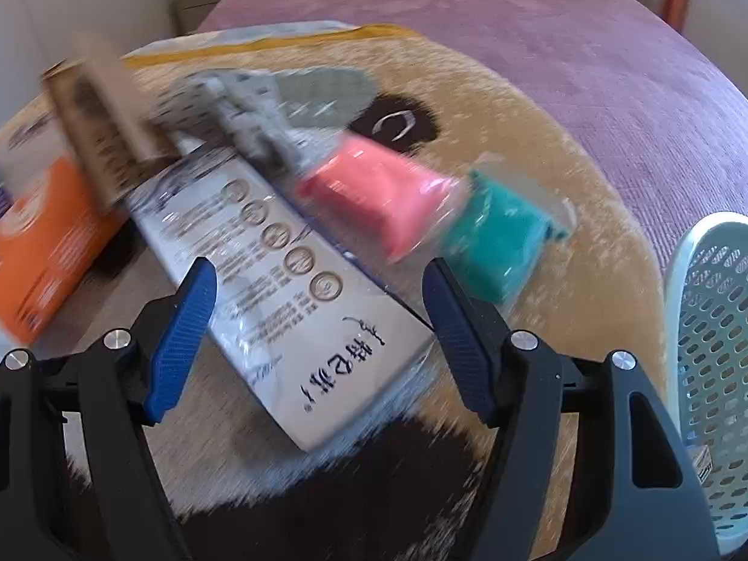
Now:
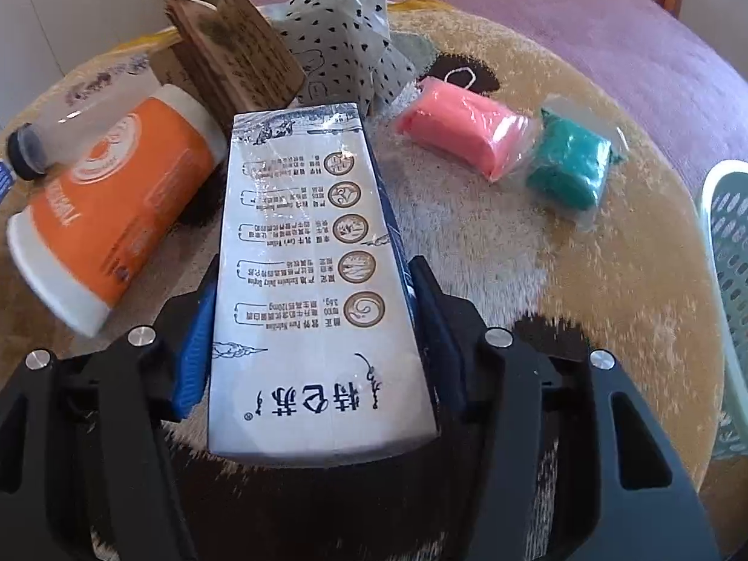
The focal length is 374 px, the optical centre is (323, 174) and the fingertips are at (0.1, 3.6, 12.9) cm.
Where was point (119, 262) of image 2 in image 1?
[29, 312]
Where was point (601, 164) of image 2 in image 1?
[528, 247]
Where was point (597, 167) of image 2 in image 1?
[519, 253]
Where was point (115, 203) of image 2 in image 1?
[27, 258]
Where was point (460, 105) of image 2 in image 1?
[367, 172]
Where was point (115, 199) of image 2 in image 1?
[27, 254]
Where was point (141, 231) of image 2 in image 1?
[47, 286]
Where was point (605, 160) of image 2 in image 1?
[538, 239]
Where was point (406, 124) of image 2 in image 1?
[307, 190]
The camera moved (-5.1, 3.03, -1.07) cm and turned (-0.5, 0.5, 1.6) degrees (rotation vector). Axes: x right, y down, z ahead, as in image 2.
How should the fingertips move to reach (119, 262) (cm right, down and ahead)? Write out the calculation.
Same point in image 1: (29, 312)
Lens distortion: too large to triangulate
Estimated depth ≈ 13.6 cm
Right of the camera ≈ -8.5 cm
Down from the camera ≈ 3.7 cm
Offset = (right, down, depth) - fingertips = (-8.5, 3.7, 13.6) - (0.1, 3.6, 12.9) = (-8.6, 0.1, 0.7) cm
Would closing now pinch that exact spot? no
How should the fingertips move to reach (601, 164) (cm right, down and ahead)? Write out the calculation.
Same point in image 1: (528, 247)
Lens distortion: too large to triangulate
Estimated depth ≈ 14.0 cm
Right of the camera ≈ 13.1 cm
Down from the camera ≈ -0.5 cm
Offset = (right, down, depth) - fingertips = (13.1, -0.5, 14.0) - (0.1, 3.6, 12.9) = (13.0, -4.1, 1.1) cm
Would closing now pinch that exact spot? no
